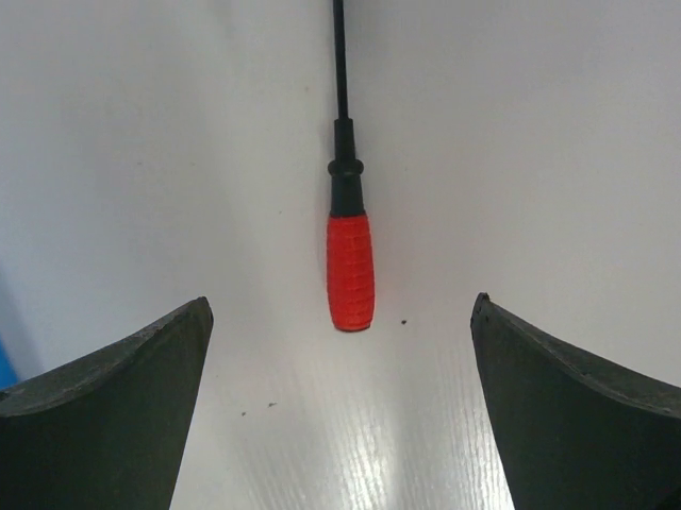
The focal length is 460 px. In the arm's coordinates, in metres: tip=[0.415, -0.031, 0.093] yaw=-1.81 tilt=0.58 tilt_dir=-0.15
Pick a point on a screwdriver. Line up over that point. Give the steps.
Screwdriver: pixel (349, 244)
Spot straight below the gripper: (350, 249)
Error right in the picture ~ 0.000 m
Error up in the picture ~ 0.002 m
Picture right, in the arm's axes = (cos(yaw), sin(yaw)) = (cos(-1.81), sin(-1.81)) = (-0.237, -0.972)
Picture up, in the arm's axes = (-sin(yaw), cos(yaw)) = (0.972, -0.237)
Move = error right * picture right + error up * picture up = 0.000 * (-0.237, -0.972) + 0.002 * (0.972, -0.237) = (0.002, 0.000) m
Goal = tip + move = (0.415, -0.031) + (0.002, 0.000) = (0.417, -0.031) m
Distance to move = sqrt(0.002**2 + 0.000**2) = 0.002 m
Already lined up (within 0.02 m)? 0.002 < 0.02, so yes
